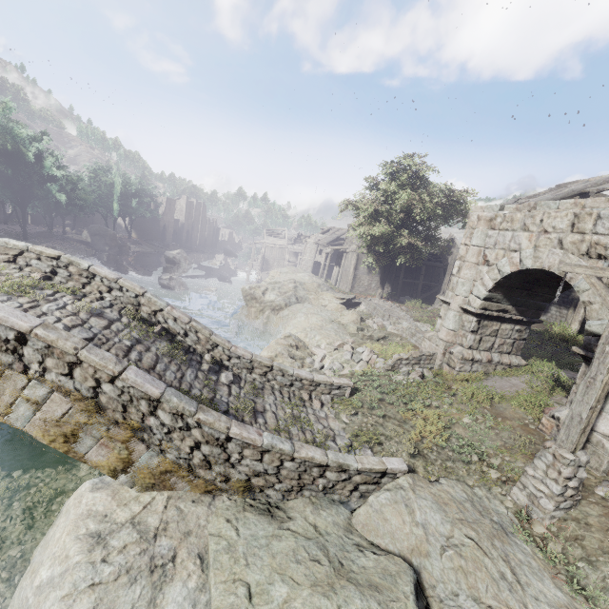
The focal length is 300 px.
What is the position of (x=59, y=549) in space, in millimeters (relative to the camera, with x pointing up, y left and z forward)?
(-3819, 3819, 4746)

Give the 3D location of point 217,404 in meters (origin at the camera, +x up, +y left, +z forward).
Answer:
(-2.41, 2.09, 7.30)

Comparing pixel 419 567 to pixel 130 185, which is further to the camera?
pixel 130 185

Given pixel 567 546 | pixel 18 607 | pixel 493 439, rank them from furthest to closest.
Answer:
1. pixel 493 439
2. pixel 567 546
3. pixel 18 607

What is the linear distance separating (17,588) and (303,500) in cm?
469

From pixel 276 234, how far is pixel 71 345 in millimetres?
67585

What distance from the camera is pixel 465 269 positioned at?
11.5 m

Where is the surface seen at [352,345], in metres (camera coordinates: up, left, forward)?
(-2.09, -2.42, 15.35)

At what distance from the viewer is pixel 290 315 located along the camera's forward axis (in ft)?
69.1

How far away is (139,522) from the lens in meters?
5.12

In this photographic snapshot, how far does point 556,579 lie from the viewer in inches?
197

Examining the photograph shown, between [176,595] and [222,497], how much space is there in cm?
161

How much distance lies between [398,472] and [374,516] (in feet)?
3.95

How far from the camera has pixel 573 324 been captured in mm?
16312

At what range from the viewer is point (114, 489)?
18.9 feet

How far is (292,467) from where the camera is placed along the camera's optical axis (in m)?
6.27

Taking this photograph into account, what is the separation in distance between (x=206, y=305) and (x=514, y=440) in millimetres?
23766

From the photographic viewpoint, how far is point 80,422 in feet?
17.2

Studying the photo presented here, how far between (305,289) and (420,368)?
15.7 meters

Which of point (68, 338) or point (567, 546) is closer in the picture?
point (68, 338)

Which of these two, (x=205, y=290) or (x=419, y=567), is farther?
(x=205, y=290)

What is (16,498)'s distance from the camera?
255 inches

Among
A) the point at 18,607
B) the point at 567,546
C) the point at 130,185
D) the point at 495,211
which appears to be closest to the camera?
the point at 18,607
